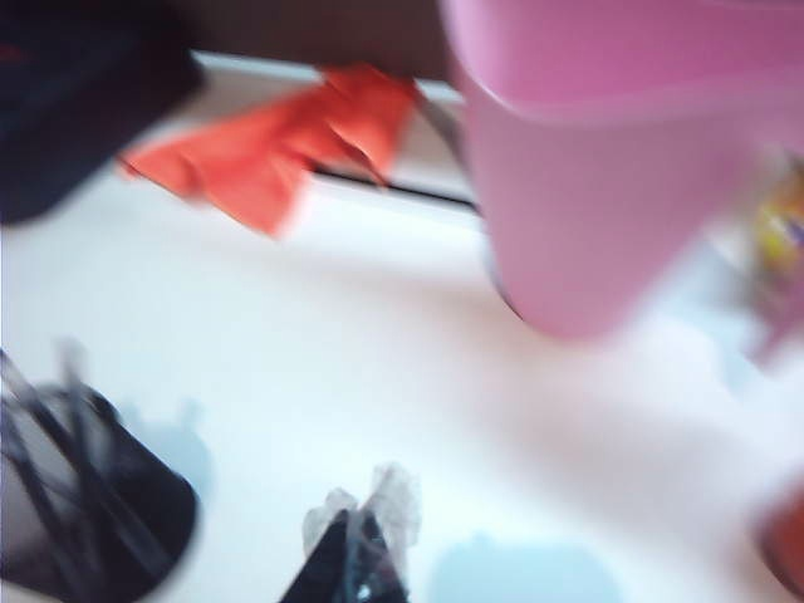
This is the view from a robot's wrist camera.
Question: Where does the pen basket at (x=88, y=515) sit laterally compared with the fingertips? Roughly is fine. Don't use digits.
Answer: left by one hundred thirty-seven millimetres

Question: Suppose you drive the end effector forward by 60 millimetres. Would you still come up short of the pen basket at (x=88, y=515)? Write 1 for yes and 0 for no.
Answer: 1

